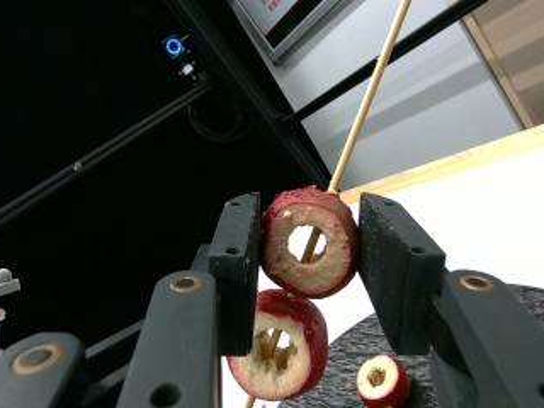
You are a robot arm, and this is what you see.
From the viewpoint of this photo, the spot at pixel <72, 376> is 0.05 metres away.
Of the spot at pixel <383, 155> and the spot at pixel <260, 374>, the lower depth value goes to the spot at pixel <260, 374>.
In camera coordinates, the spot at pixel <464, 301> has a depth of 0.06 metres.
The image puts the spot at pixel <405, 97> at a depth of 1.53 metres.
